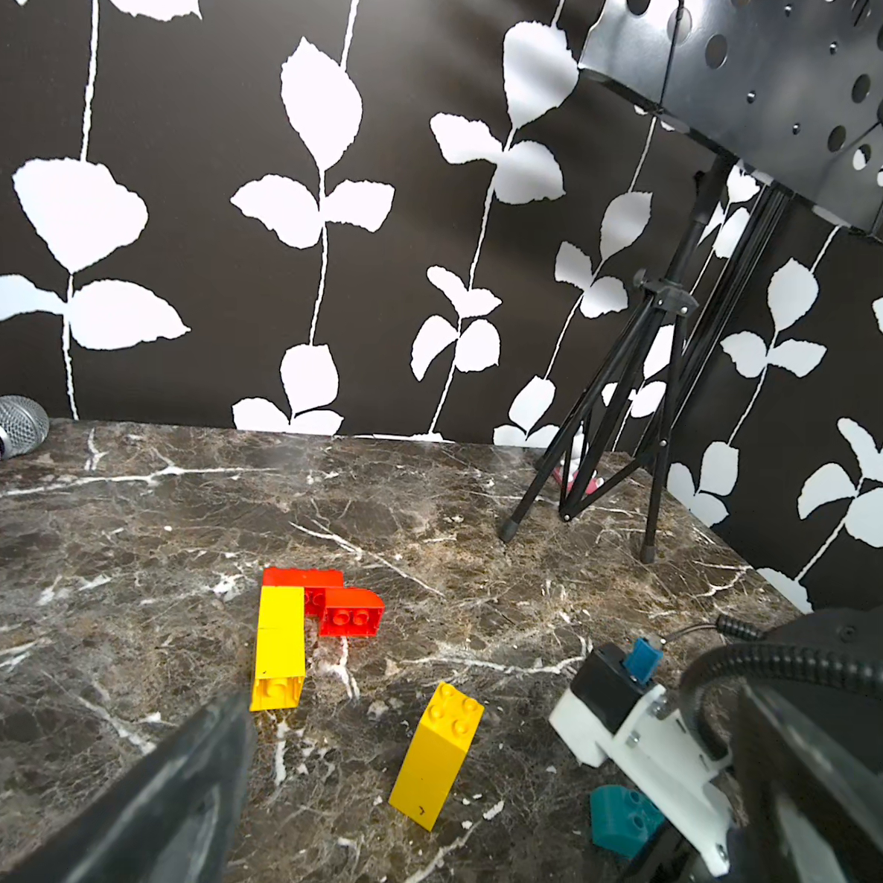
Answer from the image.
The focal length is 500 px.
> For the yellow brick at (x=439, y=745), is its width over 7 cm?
no
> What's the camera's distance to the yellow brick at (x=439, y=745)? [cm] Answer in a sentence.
From the viewpoint of this photo, the yellow brick at (x=439, y=745) is 29.0 cm away.
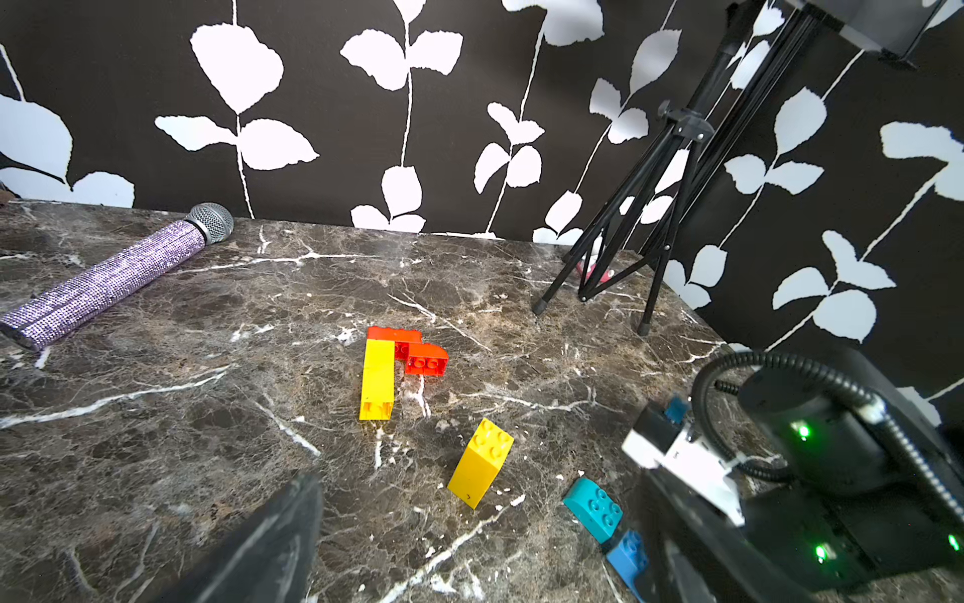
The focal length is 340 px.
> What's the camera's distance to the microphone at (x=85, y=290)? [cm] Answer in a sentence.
From the viewpoint of this photo, the microphone at (x=85, y=290) is 33.0 cm away.
